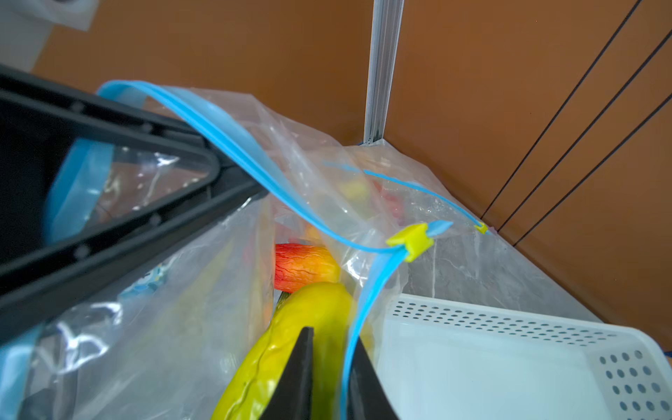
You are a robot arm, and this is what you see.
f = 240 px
the point at (261, 383) or the point at (418, 30) nearer to camera
1: the point at (418, 30)
2: the point at (261, 383)
2: the point at (261, 383)

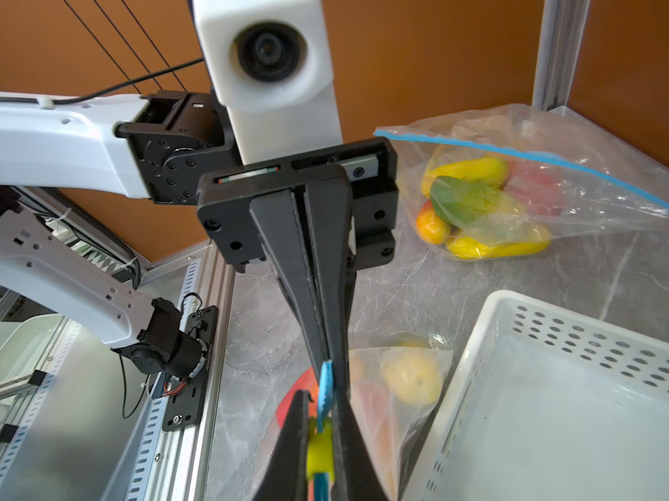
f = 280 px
the point at (629, 305) or the point at (78, 102) nearer to camera
1: the point at (78, 102)
2: the point at (629, 305)
1: the point at (78, 102)

